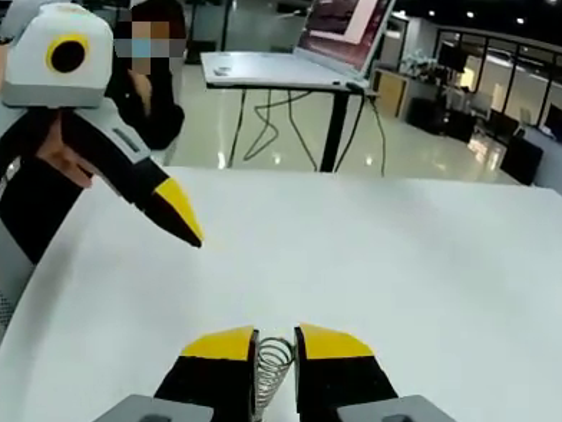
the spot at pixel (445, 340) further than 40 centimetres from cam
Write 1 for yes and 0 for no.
0
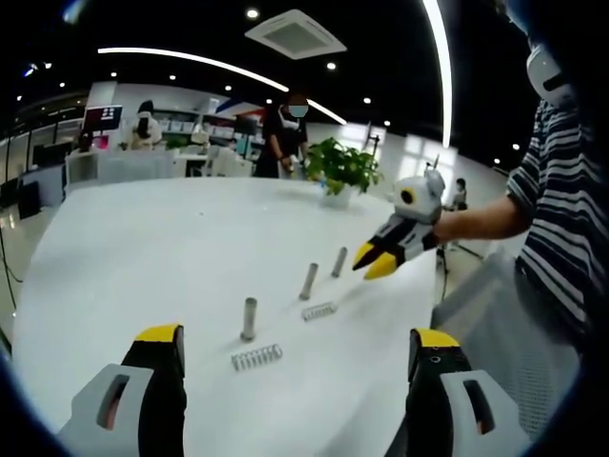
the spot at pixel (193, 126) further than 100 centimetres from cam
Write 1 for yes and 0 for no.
1
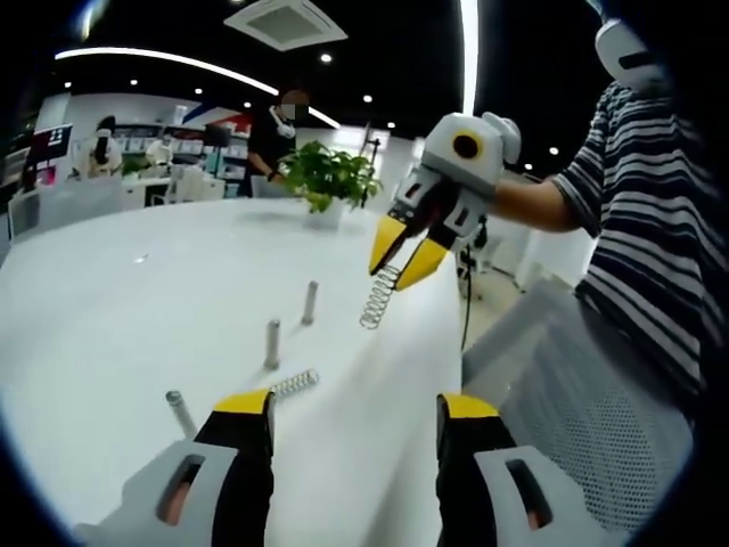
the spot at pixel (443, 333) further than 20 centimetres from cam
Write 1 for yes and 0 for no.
1
